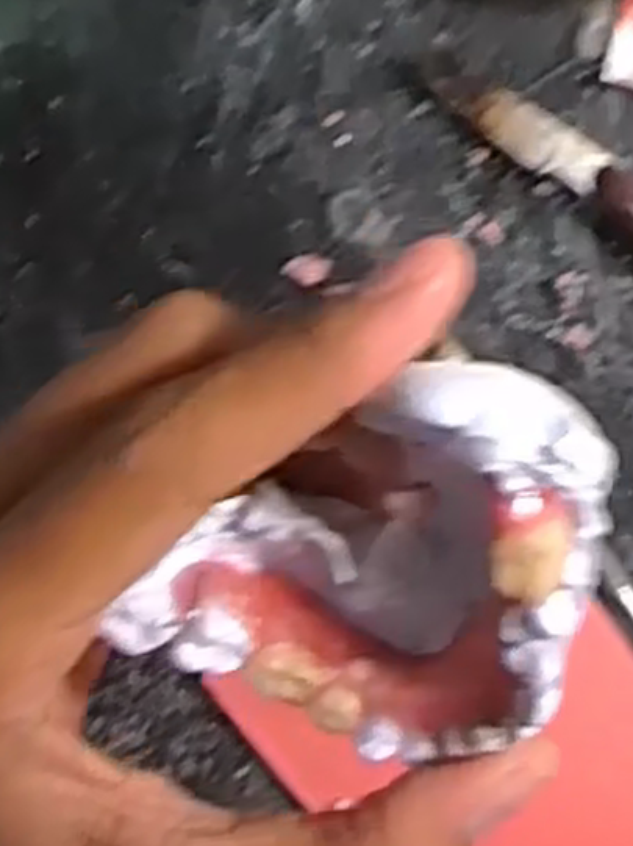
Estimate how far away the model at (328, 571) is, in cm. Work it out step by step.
Edges: (178, 542), (560, 708)
Real size ≈ 5.5 cm
Apparent size = √((560 - 178)² + (708 - 542)²) = 417 px
Focal length ≈ 1240 px
Distance = focal length × real size / apparent size = 1240 × 5.5 / 417 = 16.4 cm
